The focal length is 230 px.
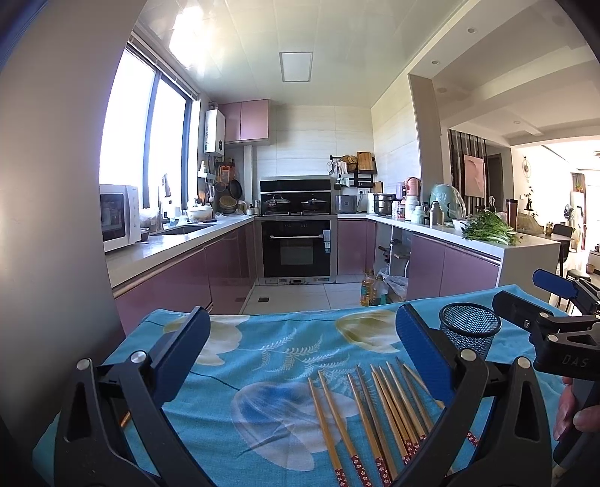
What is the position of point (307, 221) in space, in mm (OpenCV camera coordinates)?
(52, -216, 2485)

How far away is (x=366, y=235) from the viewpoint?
8.231 feet

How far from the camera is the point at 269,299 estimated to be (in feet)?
7.332

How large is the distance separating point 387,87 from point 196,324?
2.866m

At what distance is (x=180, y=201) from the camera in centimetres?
215.2

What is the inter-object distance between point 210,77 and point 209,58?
0.360 m

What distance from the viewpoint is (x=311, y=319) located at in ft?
1.335

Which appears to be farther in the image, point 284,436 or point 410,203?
point 410,203

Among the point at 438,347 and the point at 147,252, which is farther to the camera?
the point at 147,252

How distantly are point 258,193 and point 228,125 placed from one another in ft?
3.226

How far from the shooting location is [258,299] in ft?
7.267

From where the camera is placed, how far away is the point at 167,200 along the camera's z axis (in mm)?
1505

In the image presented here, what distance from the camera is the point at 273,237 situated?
2.496 metres

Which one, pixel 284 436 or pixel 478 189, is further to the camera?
pixel 478 189

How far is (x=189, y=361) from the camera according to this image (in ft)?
0.266

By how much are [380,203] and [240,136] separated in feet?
5.977

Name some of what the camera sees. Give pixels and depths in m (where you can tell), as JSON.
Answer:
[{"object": "blue floral cloth", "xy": [262, 359], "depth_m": 0.308}, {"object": "mesh cup", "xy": [470, 329]}, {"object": "grey wall", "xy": [56, 187]}]

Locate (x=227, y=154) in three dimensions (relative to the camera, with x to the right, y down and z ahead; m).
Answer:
(-0.998, -1.159, 2.793)
